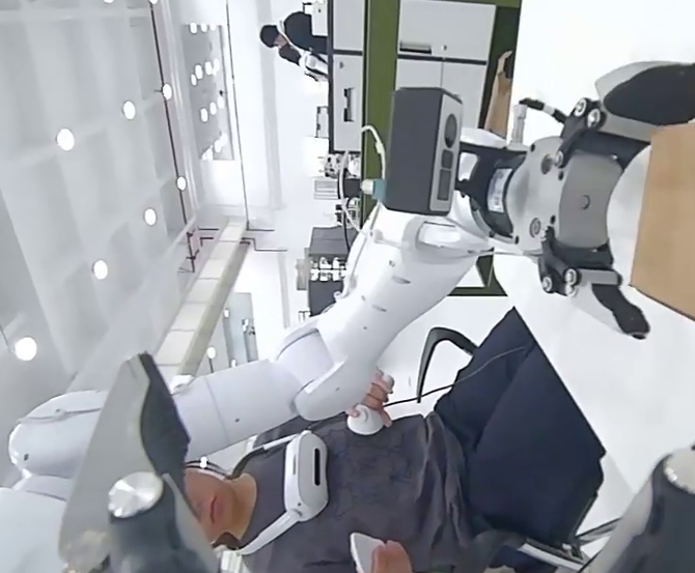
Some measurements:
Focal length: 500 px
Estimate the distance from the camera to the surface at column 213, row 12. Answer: Looks like 6.63 m.
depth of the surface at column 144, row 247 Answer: Depth: 6.92 m.
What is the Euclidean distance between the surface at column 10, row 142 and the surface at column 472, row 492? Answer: It comes to 5.64 m.
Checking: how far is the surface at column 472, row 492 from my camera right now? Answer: Looks like 0.84 m.
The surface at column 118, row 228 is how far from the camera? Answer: 6.48 m.
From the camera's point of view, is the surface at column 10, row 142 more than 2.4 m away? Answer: Yes.
